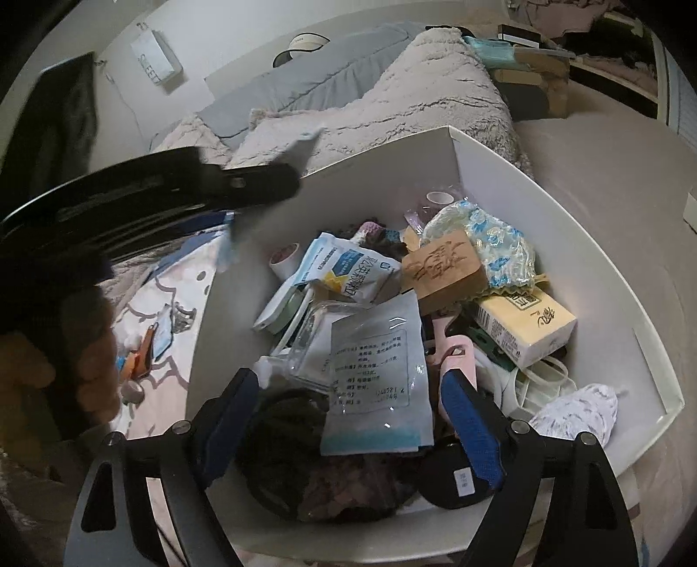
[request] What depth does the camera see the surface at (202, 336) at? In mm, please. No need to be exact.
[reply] 178 mm
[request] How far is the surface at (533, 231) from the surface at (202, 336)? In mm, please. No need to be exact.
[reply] 260 mm
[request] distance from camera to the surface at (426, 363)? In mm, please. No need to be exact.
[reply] 148 mm
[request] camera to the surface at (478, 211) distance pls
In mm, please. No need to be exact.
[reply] 211 mm
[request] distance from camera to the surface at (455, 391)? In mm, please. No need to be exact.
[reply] 100 mm
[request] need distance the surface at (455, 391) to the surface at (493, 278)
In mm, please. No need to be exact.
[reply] 99 mm
